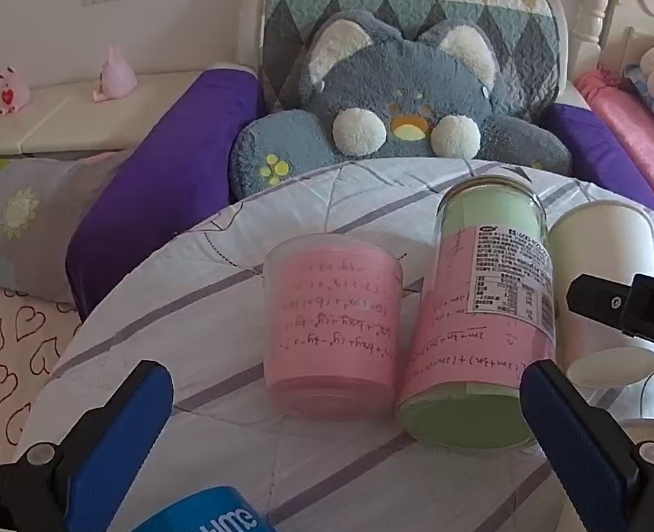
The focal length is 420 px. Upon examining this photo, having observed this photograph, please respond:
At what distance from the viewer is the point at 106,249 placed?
1.577ft

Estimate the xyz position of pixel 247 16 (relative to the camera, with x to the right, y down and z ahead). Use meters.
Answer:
(-0.178, -0.537, 0.789)

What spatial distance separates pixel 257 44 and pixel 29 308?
753mm

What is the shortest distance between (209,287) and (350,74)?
1.998 feet

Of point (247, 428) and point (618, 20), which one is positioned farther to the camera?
point (618, 20)

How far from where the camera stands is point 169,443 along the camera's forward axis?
0.177 m

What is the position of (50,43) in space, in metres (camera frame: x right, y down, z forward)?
(-0.907, -0.700, 1.005)

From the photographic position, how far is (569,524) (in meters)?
0.122

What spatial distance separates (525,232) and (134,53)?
123.7 cm

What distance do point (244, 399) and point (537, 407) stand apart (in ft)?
0.458

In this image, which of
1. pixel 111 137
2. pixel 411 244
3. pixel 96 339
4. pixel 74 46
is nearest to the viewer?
pixel 96 339

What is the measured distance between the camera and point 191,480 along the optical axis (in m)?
0.165

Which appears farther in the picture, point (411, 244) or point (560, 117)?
point (560, 117)

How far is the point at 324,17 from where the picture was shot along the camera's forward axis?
0.763m

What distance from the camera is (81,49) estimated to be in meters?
1.025

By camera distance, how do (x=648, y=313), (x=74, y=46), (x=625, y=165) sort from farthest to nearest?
(x=74, y=46) → (x=625, y=165) → (x=648, y=313)

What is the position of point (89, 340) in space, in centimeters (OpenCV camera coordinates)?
(-13.8, 4.5, 21.5)

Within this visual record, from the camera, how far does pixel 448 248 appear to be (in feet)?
0.636

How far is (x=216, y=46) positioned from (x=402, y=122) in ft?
2.061

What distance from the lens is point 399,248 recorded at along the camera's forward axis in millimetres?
260

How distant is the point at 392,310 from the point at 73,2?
1.348 meters

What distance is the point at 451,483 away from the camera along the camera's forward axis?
0.542ft

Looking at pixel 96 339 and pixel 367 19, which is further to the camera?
pixel 367 19
